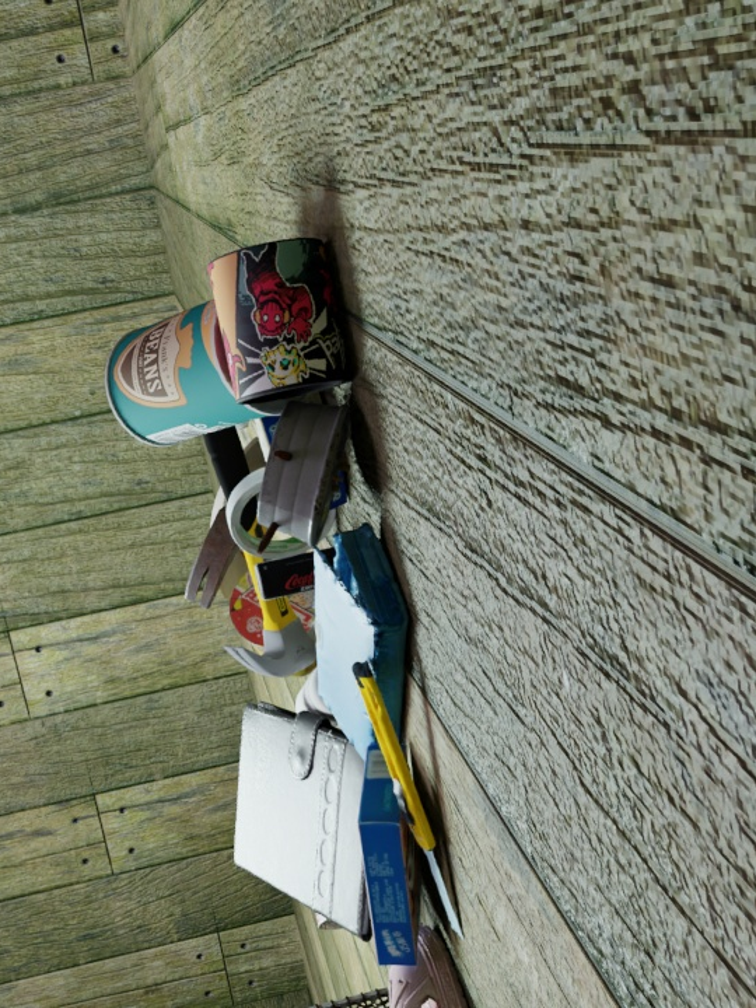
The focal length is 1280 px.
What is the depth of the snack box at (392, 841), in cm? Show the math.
Edges: (373, 745), (401, 965)
True size ≈ 17.0 cm
Size in pixels = √((401 - 373)² + (965 - 745)²) = 222 px
Distance = focal length × true size / size in pixels = 1280 × 17.0 / 222 = 98.0 cm
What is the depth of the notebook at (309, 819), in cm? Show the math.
Edges: (249, 705), (364, 936)
True size ≈ 22.9 cm
Size in pixels = √((364 - 249)² + (936 - 705)²) = 258 px
Distance = focal length × true size / size in pixels = 1280 × 22.9 / 258 = 113.6 cm
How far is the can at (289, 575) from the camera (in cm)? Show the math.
Edges: (259, 581), (314, 570)
True size ≈ 4.6 cm
Size in pixels = √((314 - 259)² + (581 - 570)²) = 56 px
Distance = focal length × true size / size in pixels = 1280 × 4.6 / 56 = 105.1 cm
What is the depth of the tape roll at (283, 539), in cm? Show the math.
Edges: (250, 472), (299, 553)
True size ≈ 8.1 cm
Size in pixels = √((299 - 250)² + (553 - 472)²) = 95 px
Distance = focal length × true size / size in pixels = 1280 × 8.1 / 95 = 109.1 cm
